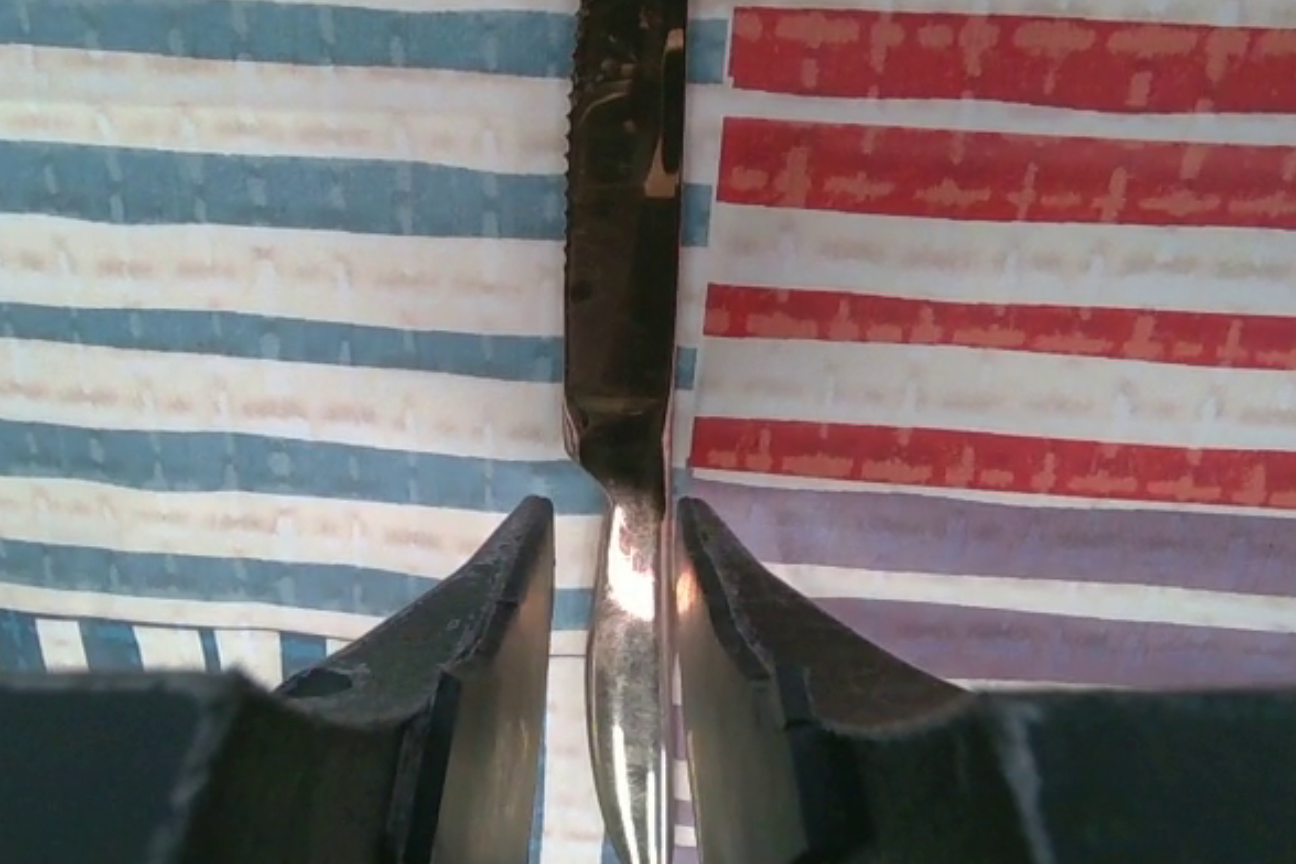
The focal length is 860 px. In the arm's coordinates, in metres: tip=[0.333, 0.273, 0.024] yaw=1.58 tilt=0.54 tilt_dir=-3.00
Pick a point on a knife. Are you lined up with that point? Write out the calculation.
Knife: pixel (631, 23)
Spot straight below the gripper: (613, 497)
Error right in the picture ≈ 0.002 m
Error up in the picture ≈ 0.078 m
Picture right, in the arm's axes = (cos(yaw), sin(yaw)) = (cos(1.58), sin(1.58)) = (-0.009, 1.000)
Picture up, in the arm's axes = (-sin(yaw), cos(yaw)) = (-1.000, -0.009)
Move = error right * picture right + error up * picture up = 0.002 * (-0.009, 1.000) + 0.078 * (-1.000, -0.009) = (-0.078, 0.001) m
Goal = tip + move = (0.333, 0.273) + (-0.078, 0.001) = (0.255, 0.274) m
Length of the move = sqrt((-0.078)^2 + 0.001^2) = 0.078 m
Lined up (within 0.02 m)? 0.078 >= 0.02, so no
